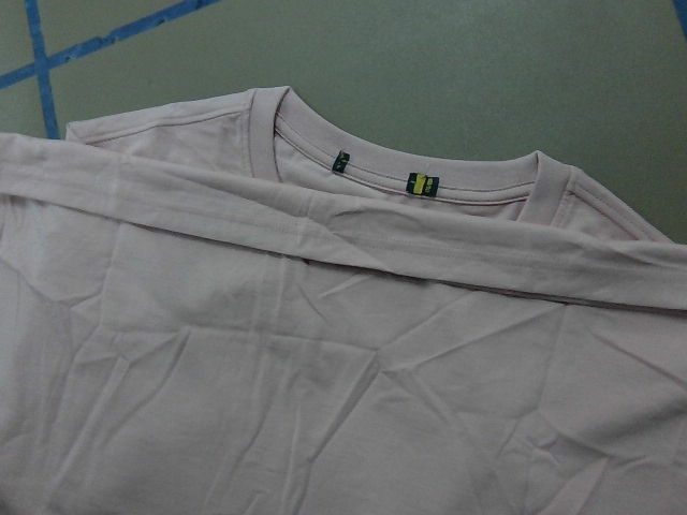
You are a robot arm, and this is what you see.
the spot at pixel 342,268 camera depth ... 28.6 centimetres
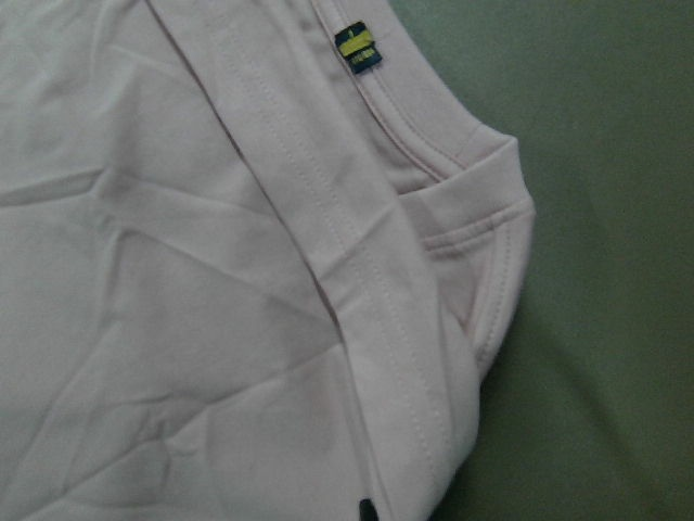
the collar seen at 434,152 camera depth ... 17.6 centimetres
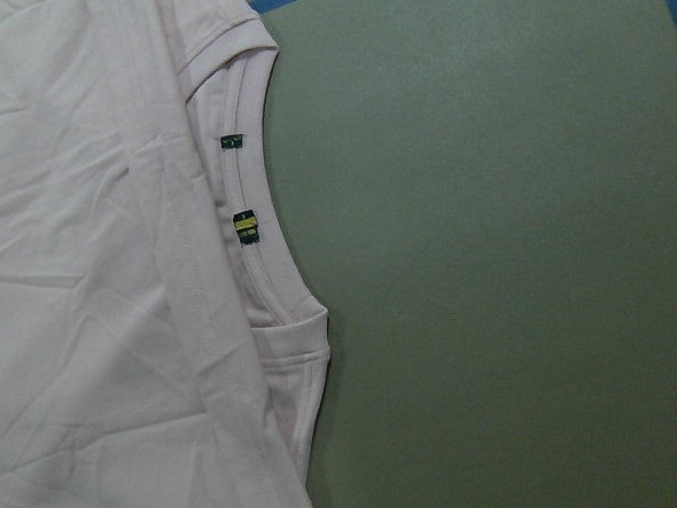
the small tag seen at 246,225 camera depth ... 28.4 centimetres
